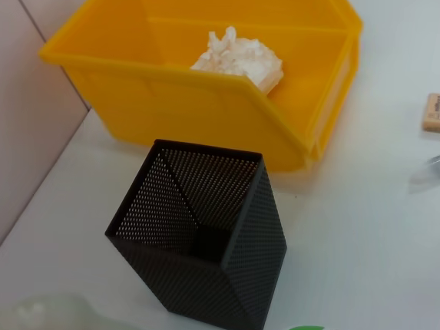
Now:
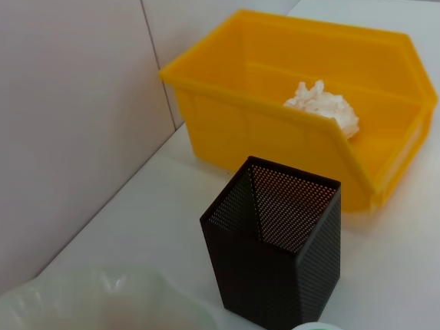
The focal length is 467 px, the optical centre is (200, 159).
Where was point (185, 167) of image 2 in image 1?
[104, 152]
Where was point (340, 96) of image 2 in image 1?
[256, 40]
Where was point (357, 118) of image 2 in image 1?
[280, 61]
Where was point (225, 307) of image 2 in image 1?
[168, 310]
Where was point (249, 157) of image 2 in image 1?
[156, 141]
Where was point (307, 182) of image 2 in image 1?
[226, 158]
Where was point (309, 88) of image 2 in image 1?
[220, 38]
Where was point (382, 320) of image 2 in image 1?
[338, 288]
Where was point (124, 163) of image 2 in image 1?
[32, 162]
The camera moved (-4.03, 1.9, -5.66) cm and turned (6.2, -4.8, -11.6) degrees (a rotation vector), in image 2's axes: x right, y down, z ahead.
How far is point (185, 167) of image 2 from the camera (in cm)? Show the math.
In image 1: (104, 152)
Lens distortion: small
Corrected for the turn = (104, 152) rotated by (-6.2, 4.8, 11.6) degrees = (142, 187)
Shift in x = 142 - 185 = -43 px
Pixels from centre = 142 - 200 = -58 px
Depth = (focal length * move right - pixels from centre * move ahead) / shift = (467 * (-4.03) - (-58) * (-5.66)) / (-43) = (-1882.01 - 328.28) / (-43) = -2210.29 / (-43) = 51.4 cm
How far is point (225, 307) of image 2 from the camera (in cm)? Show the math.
In image 1: (168, 310)
Lens distortion: small
Corrected for the turn = (168, 310) rotated by (-6.2, 4.8, 11.6) degrees = (170, 361)
Shift in x = 170 - 225 = -55 px
Pixels from centre = 170 - 200 = -30 px
Depth = (focal length * move right - pixels from centre * move ahead) / shift = (467 * (-4.03) - (-30) * (-5.66)) / (-55) = (-1882.01 - 169.8) / (-55) = -2051.81 / (-55) = 37.3 cm
